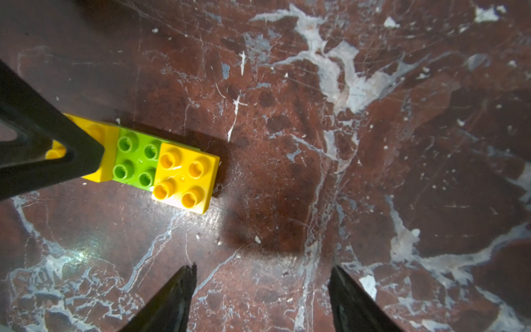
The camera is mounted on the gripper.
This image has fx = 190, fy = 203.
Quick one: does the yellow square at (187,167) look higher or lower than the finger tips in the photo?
higher
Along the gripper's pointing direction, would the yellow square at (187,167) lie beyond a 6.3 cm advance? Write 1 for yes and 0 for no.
0
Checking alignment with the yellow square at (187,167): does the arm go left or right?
left
